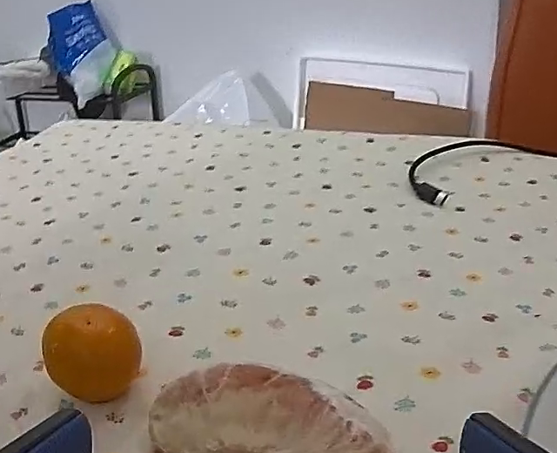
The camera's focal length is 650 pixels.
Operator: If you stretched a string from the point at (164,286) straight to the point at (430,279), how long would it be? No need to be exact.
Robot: 5 in
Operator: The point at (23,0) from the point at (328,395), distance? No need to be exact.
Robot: 87 in
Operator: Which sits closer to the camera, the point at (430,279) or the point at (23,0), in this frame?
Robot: The point at (430,279)
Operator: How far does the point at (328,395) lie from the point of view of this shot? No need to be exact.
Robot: 9 in
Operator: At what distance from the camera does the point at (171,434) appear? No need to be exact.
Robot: 9 in
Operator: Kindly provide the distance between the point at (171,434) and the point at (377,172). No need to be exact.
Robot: 11 in
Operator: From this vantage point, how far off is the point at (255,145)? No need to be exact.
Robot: 20 in
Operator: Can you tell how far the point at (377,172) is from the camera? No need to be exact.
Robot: 18 in
